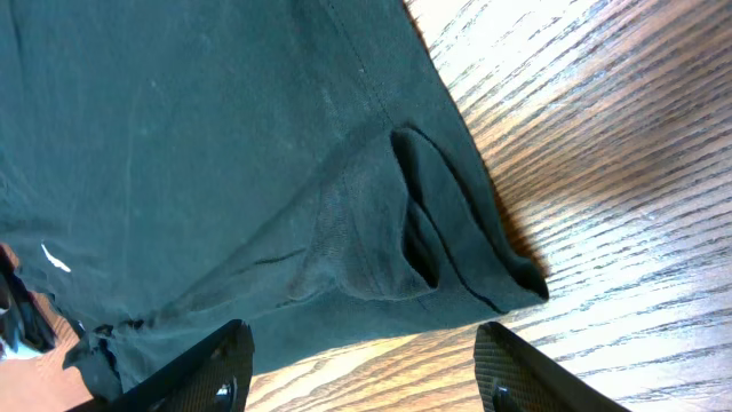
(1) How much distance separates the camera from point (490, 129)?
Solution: 4.4 inches
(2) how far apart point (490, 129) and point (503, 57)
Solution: 0.8 inches
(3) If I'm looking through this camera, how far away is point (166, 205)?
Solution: 8.7 inches
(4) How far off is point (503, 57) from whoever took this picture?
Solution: 4.0 inches
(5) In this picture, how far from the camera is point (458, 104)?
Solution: 4.5 inches
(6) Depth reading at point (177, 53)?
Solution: 6.5 inches
